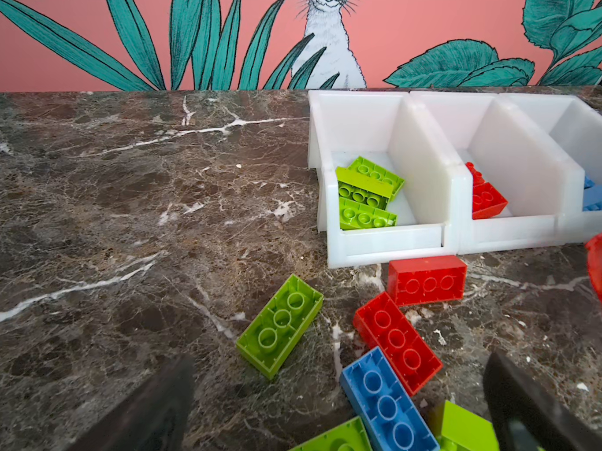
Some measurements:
The camera's distance to the blue brick near (403, 442) comes out to 18.4 cm.
The camera's distance to the green brick near (269, 339) comes out to 21.8 cm.
For the TCP to aim directly at the blue brick near (403, 442), the required in-plane correction is 4.4 cm to the right and 12.1 cm down.
The left/right gap between the gripper fingers and the green brick near (269, 339) measures 4.7 cm to the left.
